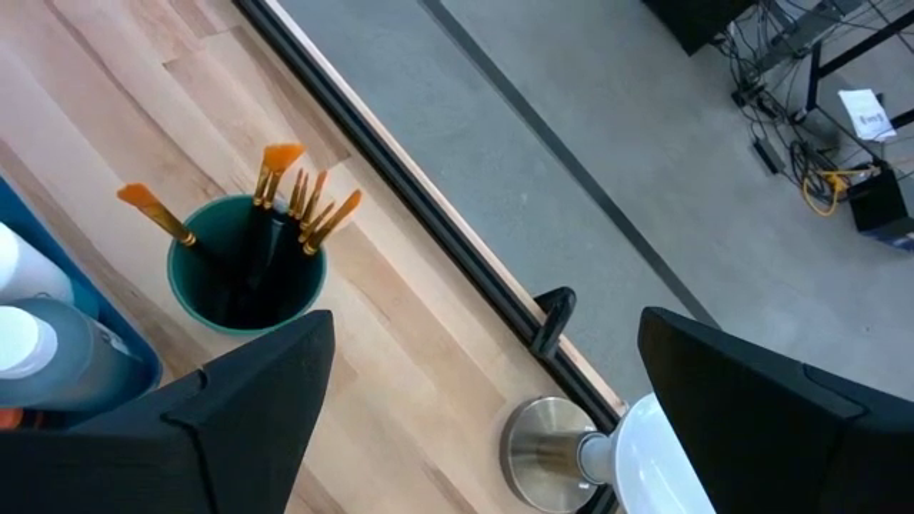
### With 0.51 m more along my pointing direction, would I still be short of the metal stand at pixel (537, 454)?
No.

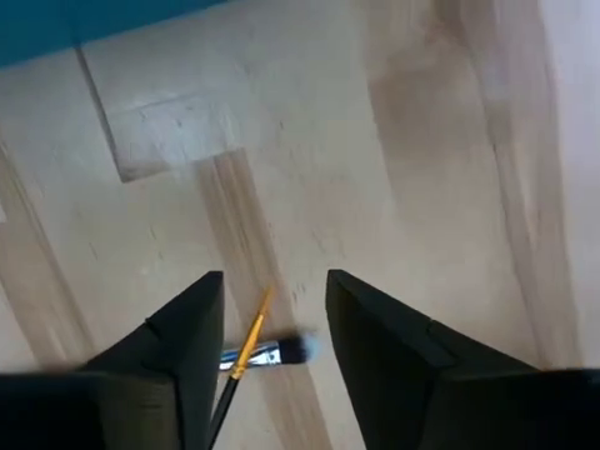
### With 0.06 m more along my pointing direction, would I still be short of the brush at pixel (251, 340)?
No.

